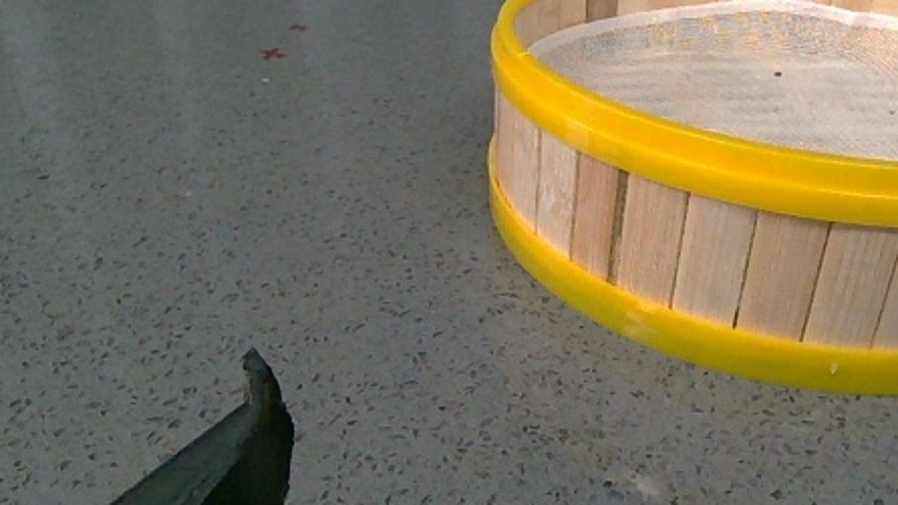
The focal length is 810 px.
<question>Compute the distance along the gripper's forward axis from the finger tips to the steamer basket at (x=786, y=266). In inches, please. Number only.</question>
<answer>4</answer>
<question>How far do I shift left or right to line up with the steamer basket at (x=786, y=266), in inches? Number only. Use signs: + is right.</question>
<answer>2</answer>
